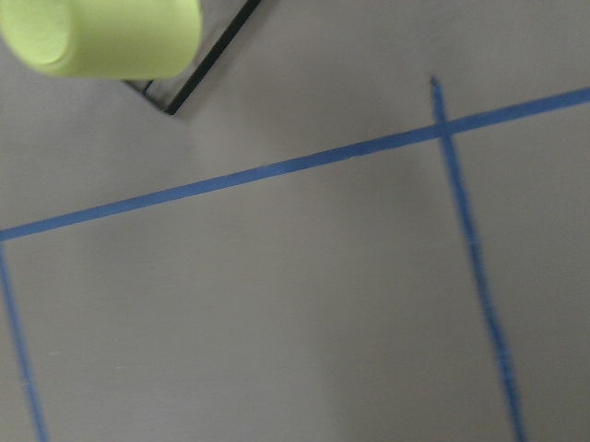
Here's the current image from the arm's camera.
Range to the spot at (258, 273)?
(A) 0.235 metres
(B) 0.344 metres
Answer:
B
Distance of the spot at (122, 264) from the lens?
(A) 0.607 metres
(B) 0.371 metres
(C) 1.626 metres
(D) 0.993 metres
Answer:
B
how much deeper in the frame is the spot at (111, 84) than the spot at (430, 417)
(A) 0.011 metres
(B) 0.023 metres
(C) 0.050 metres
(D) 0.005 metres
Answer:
C
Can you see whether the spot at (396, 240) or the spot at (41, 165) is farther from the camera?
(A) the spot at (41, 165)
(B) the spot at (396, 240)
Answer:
A
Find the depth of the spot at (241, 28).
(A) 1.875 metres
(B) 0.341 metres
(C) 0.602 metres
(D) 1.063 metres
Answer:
B
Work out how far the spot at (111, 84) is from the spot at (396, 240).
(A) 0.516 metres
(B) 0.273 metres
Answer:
B
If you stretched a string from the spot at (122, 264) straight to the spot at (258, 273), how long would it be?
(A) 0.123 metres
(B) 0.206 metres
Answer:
A
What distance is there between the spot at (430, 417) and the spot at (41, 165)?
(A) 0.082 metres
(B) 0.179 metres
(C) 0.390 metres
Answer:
C
